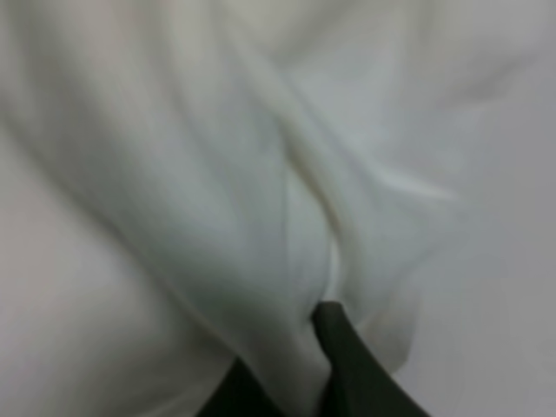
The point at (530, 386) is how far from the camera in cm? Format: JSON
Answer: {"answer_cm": 9.8}
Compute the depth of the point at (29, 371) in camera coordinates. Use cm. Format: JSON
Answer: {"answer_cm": 9.0}
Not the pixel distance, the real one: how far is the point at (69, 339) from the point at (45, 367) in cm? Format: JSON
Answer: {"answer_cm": 0.7}
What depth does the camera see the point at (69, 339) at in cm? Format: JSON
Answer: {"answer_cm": 9.8}
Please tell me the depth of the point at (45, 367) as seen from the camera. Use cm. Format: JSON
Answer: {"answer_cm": 9.1}
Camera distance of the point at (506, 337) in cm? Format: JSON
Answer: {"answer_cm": 10.5}
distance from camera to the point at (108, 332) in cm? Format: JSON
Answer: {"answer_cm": 10.1}
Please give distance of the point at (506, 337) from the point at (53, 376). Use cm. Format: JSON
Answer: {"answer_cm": 8.5}
